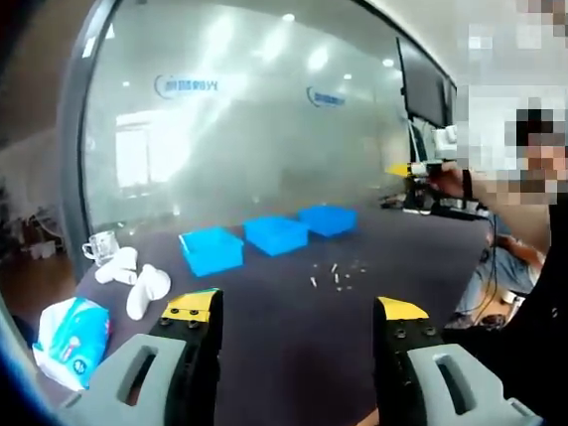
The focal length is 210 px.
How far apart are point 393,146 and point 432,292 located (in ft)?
3.994

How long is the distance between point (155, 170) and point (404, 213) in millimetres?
924

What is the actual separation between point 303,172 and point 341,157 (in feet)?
0.793

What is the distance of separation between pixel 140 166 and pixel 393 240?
0.797 metres

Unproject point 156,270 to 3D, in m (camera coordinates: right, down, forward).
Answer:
(-0.237, 0.106, 0.327)

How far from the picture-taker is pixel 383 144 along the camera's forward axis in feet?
3.773

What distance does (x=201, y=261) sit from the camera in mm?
381

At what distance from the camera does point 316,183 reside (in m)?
0.936

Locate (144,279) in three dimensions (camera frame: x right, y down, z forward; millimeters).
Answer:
(-246, 116, 296)

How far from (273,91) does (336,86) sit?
0.367 m

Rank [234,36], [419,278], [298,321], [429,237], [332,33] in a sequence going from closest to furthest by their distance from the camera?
[298,321] < [419,278] < [429,237] < [234,36] < [332,33]

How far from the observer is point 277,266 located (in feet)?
1.381

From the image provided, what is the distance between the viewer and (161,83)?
53.7cm

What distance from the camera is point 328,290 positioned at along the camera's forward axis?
0.320m

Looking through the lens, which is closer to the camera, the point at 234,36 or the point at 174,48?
the point at 174,48

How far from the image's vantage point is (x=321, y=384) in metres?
0.150

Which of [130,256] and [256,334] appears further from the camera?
[130,256]

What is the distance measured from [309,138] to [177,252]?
0.691 m

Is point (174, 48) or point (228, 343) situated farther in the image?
point (174, 48)

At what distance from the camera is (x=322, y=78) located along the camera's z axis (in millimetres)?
854

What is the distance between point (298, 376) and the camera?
0.536 feet

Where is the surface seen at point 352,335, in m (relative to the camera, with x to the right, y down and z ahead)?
(0.079, 0.148, 0.214)

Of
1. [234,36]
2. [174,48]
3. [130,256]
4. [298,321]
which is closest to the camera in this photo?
[298,321]
